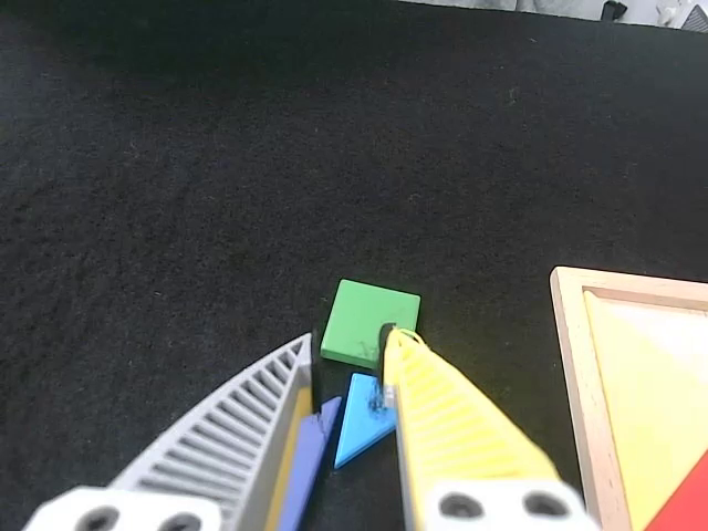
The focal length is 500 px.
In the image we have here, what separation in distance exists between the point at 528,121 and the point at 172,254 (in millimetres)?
214

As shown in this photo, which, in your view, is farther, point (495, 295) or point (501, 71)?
point (501, 71)

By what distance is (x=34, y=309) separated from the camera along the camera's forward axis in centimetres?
20.6

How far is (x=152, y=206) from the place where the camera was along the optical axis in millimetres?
241

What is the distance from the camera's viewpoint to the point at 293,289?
0.718ft

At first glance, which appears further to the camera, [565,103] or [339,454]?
[565,103]

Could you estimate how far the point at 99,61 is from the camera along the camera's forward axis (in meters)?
0.307

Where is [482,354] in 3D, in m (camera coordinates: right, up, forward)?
(0.057, -0.039, 0.206)

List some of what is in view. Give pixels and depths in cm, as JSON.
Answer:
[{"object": "small light-blue triangle", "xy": [360, 418], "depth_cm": 17.8}]

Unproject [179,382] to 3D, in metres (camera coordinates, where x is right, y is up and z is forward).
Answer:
(-0.062, -0.046, 0.191)

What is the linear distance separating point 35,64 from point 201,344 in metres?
0.221

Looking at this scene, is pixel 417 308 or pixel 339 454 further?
pixel 417 308

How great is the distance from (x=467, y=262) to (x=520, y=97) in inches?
5.37

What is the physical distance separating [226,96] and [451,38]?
16.2 centimetres

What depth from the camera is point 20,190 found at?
0.794 feet

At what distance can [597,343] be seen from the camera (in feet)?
0.687

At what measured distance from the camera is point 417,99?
30.4 centimetres

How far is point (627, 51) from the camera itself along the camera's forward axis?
34.6 centimetres
